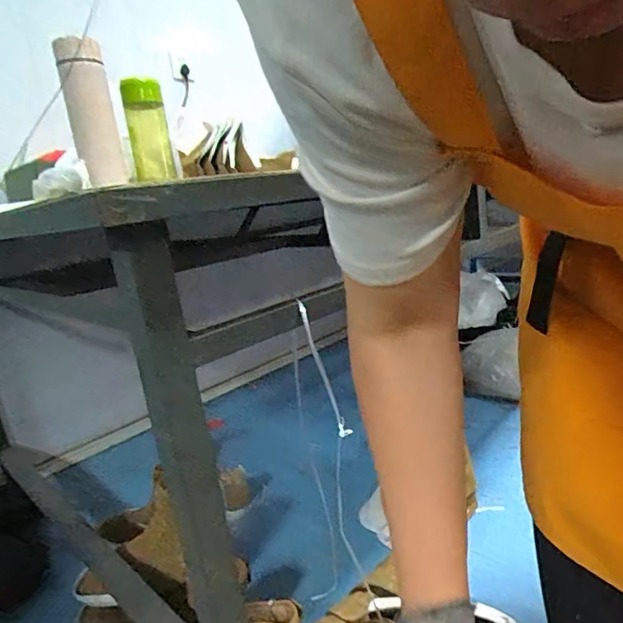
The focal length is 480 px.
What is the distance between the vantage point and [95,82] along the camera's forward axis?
71.0cm

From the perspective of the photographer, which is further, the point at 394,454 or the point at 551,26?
the point at 394,454

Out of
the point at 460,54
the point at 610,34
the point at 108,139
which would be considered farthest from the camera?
the point at 108,139

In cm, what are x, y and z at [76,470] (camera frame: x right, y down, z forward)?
(-80.3, 54.3, 164.6)

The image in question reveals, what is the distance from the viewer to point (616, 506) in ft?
1.398

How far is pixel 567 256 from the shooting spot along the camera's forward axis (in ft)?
1.356

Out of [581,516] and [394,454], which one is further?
[581,516]

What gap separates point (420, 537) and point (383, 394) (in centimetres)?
9.9

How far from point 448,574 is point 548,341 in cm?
23.3

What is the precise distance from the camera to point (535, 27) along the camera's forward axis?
15.6cm

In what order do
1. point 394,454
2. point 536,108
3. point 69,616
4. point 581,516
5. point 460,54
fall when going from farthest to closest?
point 69,616 > point 581,516 > point 394,454 > point 460,54 > point 536,108

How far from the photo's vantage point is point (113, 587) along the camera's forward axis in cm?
87.4

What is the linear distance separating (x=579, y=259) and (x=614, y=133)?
0.888 ft

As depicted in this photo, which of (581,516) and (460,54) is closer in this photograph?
(460,54)

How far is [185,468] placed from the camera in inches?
41.19

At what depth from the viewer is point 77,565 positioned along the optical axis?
115.0 cm

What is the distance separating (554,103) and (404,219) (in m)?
0.117

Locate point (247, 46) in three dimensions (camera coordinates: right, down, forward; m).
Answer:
(-0.292, -1.216, 2.191)

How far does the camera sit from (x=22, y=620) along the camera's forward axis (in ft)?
3.337

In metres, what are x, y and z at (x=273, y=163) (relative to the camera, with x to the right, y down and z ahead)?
(-0.112, -0.434, 1.400)

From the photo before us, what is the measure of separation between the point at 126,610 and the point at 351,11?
1.002 metres

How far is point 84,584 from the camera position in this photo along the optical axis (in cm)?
90.0

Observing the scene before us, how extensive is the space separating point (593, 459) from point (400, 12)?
1.367 ft
